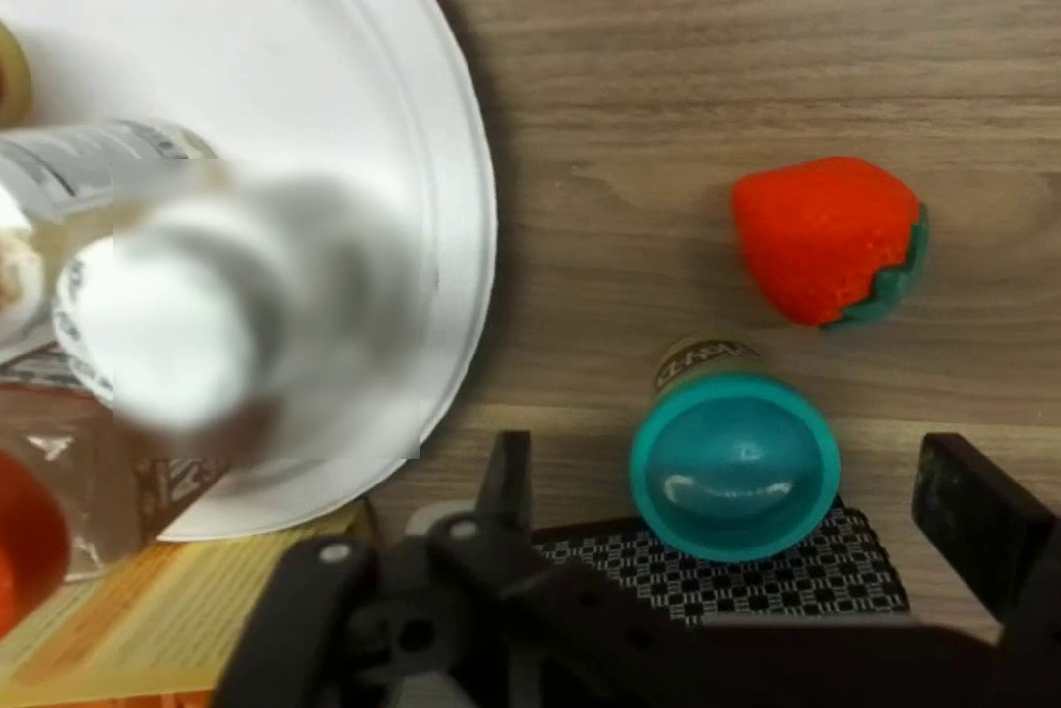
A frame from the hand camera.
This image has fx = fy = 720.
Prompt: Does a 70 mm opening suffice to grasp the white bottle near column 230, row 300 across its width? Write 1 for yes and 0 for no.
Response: 1

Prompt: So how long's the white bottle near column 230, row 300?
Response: 87 mm

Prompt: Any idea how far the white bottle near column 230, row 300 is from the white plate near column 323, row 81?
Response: 91 mm

